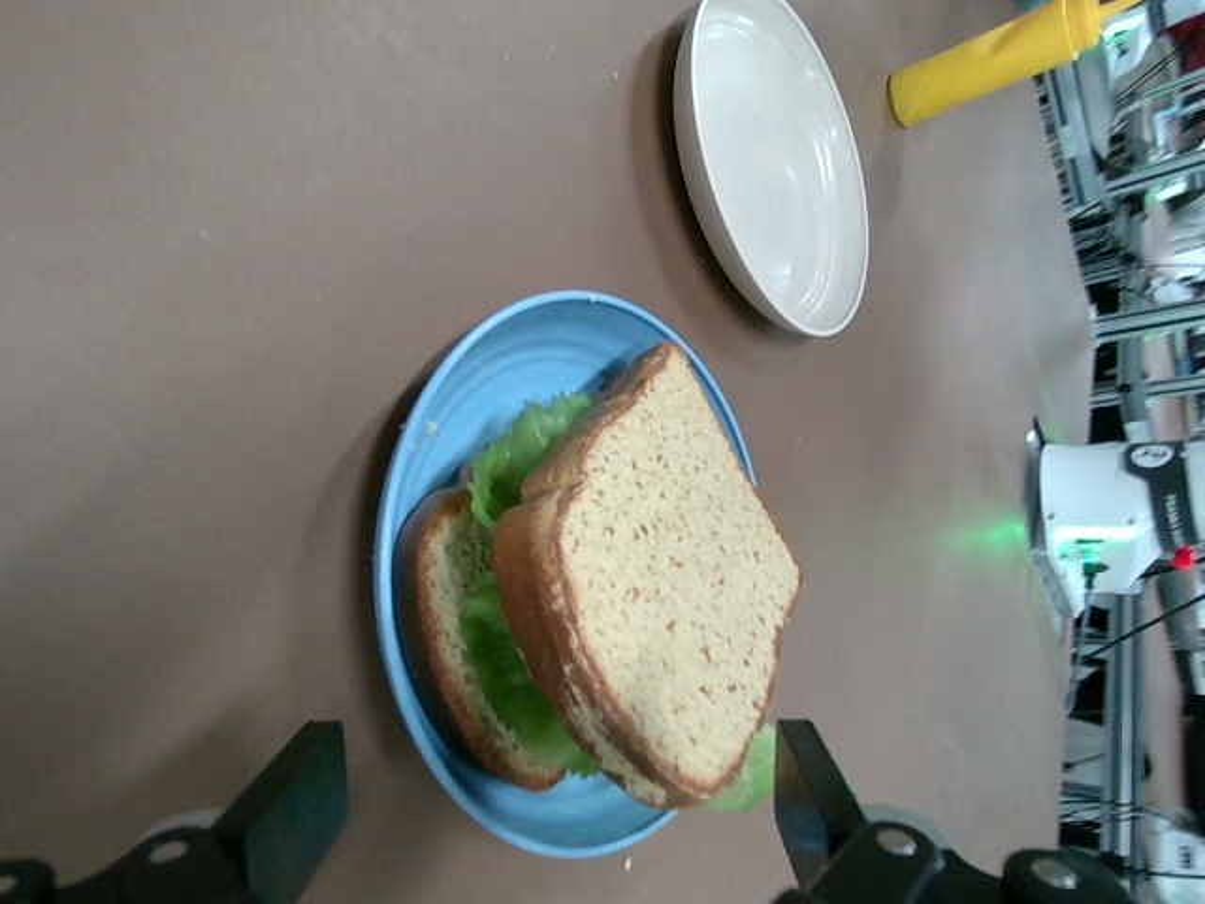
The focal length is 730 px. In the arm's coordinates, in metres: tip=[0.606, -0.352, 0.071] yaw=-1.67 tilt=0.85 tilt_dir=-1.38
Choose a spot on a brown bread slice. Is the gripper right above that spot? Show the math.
Brown bread slice: at (646, 569)
Spot straight below the gripper: (408, 701)
Offset right in the image ~ 0.053 m
Offset up in the image ~ 0.035 m
Image right, in the arm's axes = (cos(yaw), sin(yaw)) = (cos(-1.67), sin(-1.67)) = (-0.099, -0.995)
Image up, in the arm's axes = (-sin(yaw), cos(yaw)) = (0.995, -0.099)
Move = offset right * image right + offset up * image up = 0.053 * (-0.099, -0.995) + 0.035 * (0.995, -0.099) = (0.030, -0.056) m
Goal = tip + move = (0.606, -0.352) + (0.030, -0.056) = (0.636, -0.408) m
Distance to move = sqrt(0.030**2 + (-0.056)**2) = 0.064 m
Lined up (within 0.02 m)? 0.064 >= 0.02, so no
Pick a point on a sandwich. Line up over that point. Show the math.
Sandwich: at (605, 582)
Spot straight below the gripper: (408, 701)
Offset right in the image ~ 0.032 m
Offset up in the image ~ 0.032 m
Image right, in the arm's axes = (cos(yaw), sin(yaw)) = (cos(-1.67), sin(-1.67)) = (-0.099, -0.995)
Image up, in the arm's axes = (-sin(yaw), cos(yaw)) = (0.995, -0.099)
Move = offset right * image right + offset up * image up = 0.032 * (-0.099, -0.995) + 0.032 * (0.995, -0.099) = (0.029, -0.035) m
Goal = tip + move = (0.606, -0.352) + (0.029, -0.035) = (0.635, -0.387) m
Distance to move = sqrt(0.029**2 + (-0.035)**2) = 0.045 m
Lined up before the move (within 0.02 m)? 0.045 >= 0.02, so no
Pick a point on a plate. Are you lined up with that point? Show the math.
Plate: at (767, 151)
Spot straight below the gripper: (408, 701)
Offset right in the image ~ 0.244 m
Offset up in the image ~ 0.275 m
Image right, in the arm's axes = (cos(yaw), sin(yaw)) = (cos(-1.67), sin(-1.67)) = (-0.099, -0.995)
Image up, in the arm's axes = (-sin(yaw), cos(yaw)) = (0.995, -0.099)
Move = offset right * image right + offset up * image up = 0.244 * (-0.099, -0.995) + 0.275 * (0.995, -0.099) = (0.249, -0.270) m
Goal = tip + move = (0.606, -0.352) + (0.249, -0.270) = (0.855, -0.622) m
Distance to move = sqrt(0.249**2 + (-0.270)**2) = 0.367 m
Lined up (within 0.02 m)? 0.367 >= 0.02, so no
